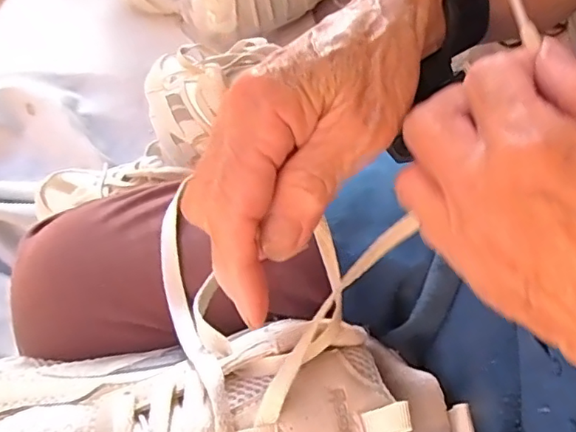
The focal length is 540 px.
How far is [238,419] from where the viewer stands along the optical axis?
21.5cm

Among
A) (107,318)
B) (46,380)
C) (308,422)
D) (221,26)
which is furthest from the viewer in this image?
(221,26)

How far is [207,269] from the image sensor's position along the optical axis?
0.270 meters

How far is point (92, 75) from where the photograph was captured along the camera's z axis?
996 mm

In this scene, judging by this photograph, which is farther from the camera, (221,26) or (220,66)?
(221,26)

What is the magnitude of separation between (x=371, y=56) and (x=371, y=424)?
14.2cm

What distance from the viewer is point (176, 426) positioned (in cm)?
21.3

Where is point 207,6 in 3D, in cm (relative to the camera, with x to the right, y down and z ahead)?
(-14.3, -38.1, 96.2)

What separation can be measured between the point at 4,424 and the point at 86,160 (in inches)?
30.18

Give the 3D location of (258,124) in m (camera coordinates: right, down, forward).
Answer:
(-0.010, -0.032, 0.187)

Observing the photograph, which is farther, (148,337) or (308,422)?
(148,337)

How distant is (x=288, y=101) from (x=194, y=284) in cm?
11.7

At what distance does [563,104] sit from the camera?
169mm

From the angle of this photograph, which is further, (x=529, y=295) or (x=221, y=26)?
(x=221, y=26)

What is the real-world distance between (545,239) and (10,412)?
19.5 centimetres

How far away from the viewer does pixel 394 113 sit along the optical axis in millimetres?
196

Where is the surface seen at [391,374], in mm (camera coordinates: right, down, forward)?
(54, 80, 283)

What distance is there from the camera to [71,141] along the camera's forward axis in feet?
3.014

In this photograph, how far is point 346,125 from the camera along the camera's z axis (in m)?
0.190

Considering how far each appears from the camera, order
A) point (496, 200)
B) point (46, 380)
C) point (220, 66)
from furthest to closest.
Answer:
point (220, 66)
point (46, 380)
point (496, 200)

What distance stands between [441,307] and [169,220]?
0.151m

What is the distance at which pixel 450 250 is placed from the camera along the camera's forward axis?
0.188 metres

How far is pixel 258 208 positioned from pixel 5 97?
89.5cm
